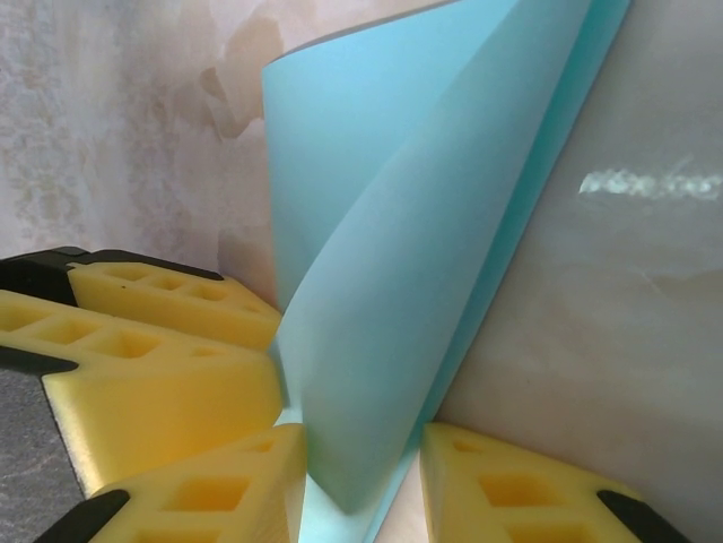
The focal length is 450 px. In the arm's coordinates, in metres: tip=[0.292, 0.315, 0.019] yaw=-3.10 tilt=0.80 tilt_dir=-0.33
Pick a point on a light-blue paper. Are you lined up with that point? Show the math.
Light-blue paper: at (402, 198)
Going straight down, the gripper lands at: (364, 444)
Gap right in the picture ≈ 0.014 m
Gap up in the picture ≈ 0.051 m
Picture right, in the arm's axes = (cos(yaw), sin(yaw)) = (cos(-3.10), sin(-3.10)) = (-0.999, -0.042)
Picture up, in the arm's axes = (-sin(yaw), cos(yaw)) = (0.042, -0.999)
Move = gap right · picture right + gap up · picture up = 0.014 · (-0.999, -0.042) + 0.051 · (0.042, -0.999) = (-0.012, -0.052) m
New position = tip + move = (0.292, 0.315) + (-0.012, -0.052) = (0.280, 0.263) m
Length of the move = √((-0.012)² + (-0.052)²) = 0.053 m
Lined up (within 0.02 m)? 0.053 ≥ 0.02, so no
